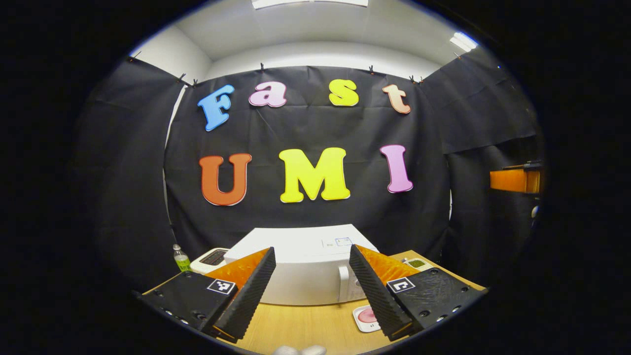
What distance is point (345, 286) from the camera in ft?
1.005

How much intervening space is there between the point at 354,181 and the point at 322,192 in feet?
0.585

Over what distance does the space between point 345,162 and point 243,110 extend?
2.103ft

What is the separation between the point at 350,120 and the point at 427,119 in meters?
0.564

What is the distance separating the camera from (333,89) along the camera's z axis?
790 millimetres

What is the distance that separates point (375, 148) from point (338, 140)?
20.8 cm

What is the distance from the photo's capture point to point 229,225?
67.6cm

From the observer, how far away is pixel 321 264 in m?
0.309

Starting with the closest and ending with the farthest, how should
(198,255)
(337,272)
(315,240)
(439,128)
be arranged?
(337,272) → (315,240) → (198,255) → (439,128)

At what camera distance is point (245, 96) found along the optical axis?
72.7 cm

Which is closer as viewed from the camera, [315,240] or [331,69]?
[315,240]

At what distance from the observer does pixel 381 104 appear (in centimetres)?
81.1

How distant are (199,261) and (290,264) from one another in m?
0.337

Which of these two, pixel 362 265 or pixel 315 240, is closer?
pixel 362 265

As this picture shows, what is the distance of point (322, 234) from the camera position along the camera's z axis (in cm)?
46.7

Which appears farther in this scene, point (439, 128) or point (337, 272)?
point (439, 128)

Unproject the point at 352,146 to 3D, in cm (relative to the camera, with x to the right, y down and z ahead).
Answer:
(19.3, -20.1, 78.9)

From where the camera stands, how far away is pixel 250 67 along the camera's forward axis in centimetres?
74.2

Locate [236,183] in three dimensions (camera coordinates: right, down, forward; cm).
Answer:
(-38.4, 1.7, 70.0)

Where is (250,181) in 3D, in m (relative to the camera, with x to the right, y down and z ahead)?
(-0.313, 0.006, 0.719)

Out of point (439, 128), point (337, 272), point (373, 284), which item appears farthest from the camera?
point (439, 128)

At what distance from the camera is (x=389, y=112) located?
800 millimetres

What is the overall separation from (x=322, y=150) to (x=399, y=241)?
2.321 feet
